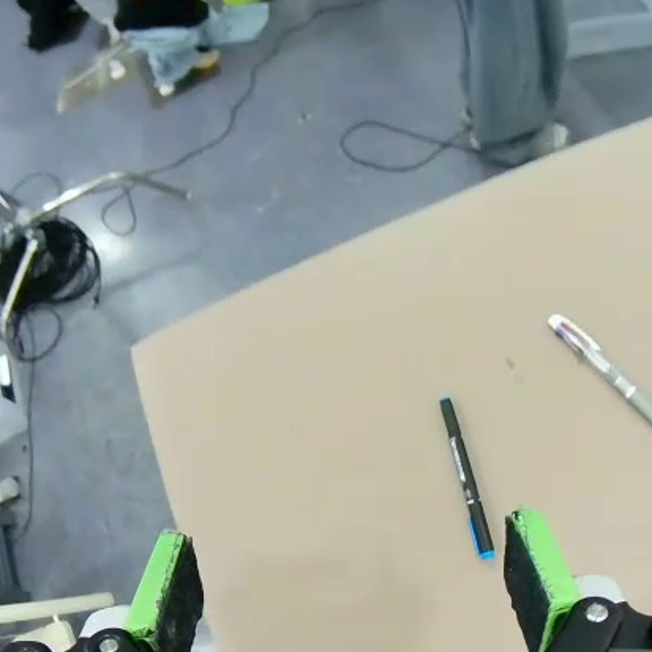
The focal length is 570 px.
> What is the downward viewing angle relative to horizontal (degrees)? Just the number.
64
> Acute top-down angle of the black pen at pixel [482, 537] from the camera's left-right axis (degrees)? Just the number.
78
